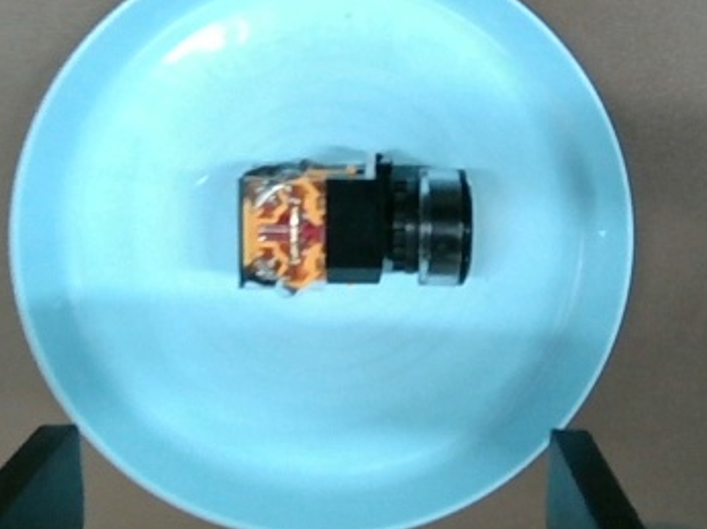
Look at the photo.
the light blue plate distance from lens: 10.1 inches
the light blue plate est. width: 7.2 inches
